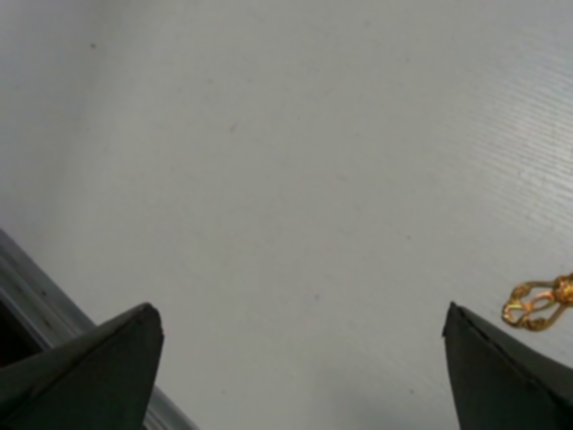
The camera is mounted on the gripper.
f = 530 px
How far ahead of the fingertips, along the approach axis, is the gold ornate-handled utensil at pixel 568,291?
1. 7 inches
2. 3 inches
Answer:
2
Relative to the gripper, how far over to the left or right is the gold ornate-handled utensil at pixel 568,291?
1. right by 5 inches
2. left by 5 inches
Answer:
1
